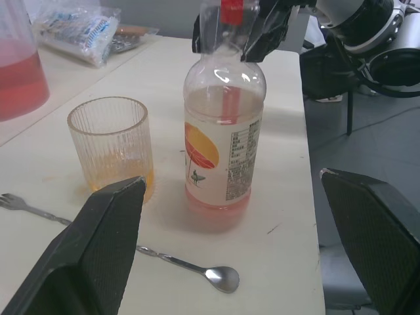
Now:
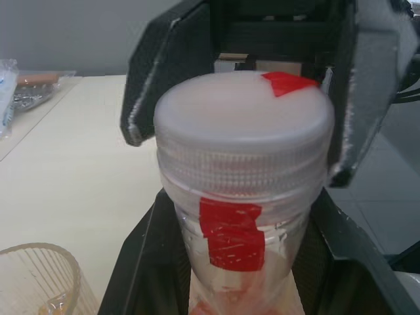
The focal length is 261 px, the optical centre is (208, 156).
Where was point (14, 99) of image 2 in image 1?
[112, 41]
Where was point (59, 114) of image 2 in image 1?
[140, 59]
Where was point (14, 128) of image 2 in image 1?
[108, 63]
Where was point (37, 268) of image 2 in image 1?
[123, 112]
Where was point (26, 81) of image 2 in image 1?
[122, 31]
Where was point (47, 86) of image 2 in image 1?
[135, 37]
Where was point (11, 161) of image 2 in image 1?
[104, 82]
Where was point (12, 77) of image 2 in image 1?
[115, 23]
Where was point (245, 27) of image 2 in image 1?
out of view
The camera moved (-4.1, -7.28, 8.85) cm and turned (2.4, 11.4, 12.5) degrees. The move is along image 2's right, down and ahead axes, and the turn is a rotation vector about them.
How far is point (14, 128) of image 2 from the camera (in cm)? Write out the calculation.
Same point in image 1: (108, 63)
Lens distortion: small
Without the rotation = (108, 63) rotated by (-2.4, -11.4, -12.5) degrees = (25, 97)
Parallax in y = 97 - 128 = -31 px
Pixels from centre = 97 - 156 = -59 px
Depth = (focal length * move down - pixels from centre * move ahead) / parallax = (261 * (-7.28) - (-59) * 8.85) / (-31) = (-1900.08 - (-522.15)) / (-31) = -1377.93 / (-31) = 44.4 cm
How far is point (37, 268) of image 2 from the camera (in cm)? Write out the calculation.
Same point in image 1: (123, 112)
Lens distortion: small
Without the rotation = (123, 112) rotated by (-2.4, -11.4, -12.5) degrees = (54, 147)
Parallax in y = 147 - 268 = -121 px
Pixels from centre = 147 - 156 = -9 px
Depth = (focal length * move down - pixels from centre * move ahead) / parallax = (261 * (-7.28) - (-9) * 8.85) / (-121) = (-1900.08 - (-79.65)) / (-121) = -1820.43 / (-121) = 15.0 cm
